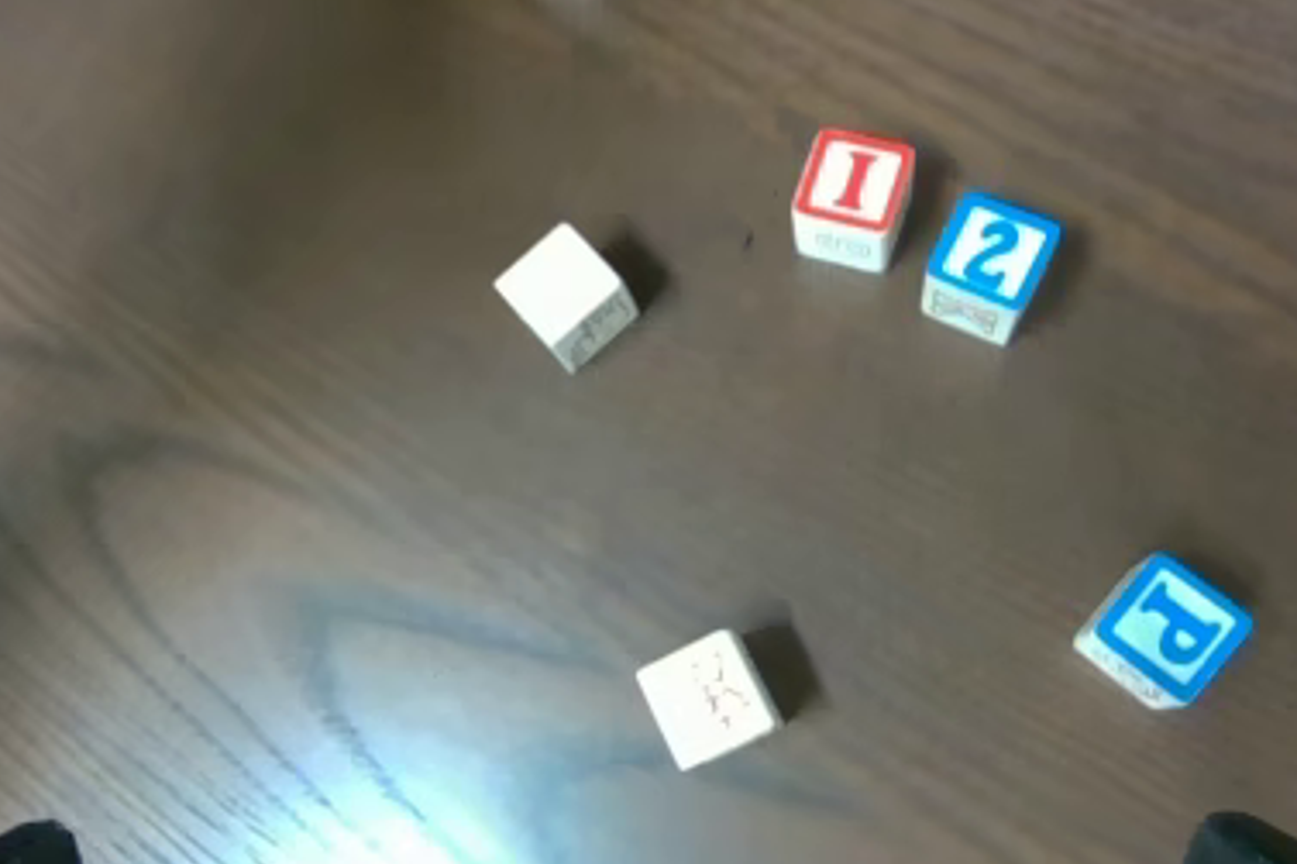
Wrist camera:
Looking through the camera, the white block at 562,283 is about 34.8 cm away.
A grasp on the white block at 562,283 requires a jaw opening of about 3.6 cm.
